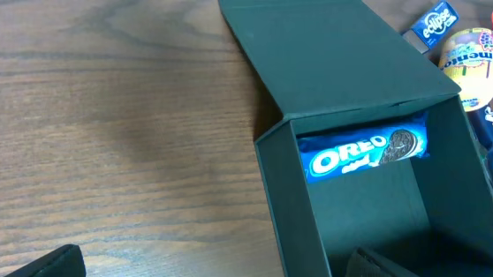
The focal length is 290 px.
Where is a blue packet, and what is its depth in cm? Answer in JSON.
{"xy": [339, 153], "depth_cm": 28.7}
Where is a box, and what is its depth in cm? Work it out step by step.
Location: (345, 75)
Edge pixels: (261, 169), (466, 120)
Apparent span = √((466 - 261)² + (169 - 120)²) = 211 px
Real span ≈ 21.7 cm
Distance from the camera = focal length · real span / apparent span = 290 · 21.7 / 211 = 29.8 cm
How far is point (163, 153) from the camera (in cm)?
30.0
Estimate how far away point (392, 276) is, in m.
0.072
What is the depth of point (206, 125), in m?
0.315
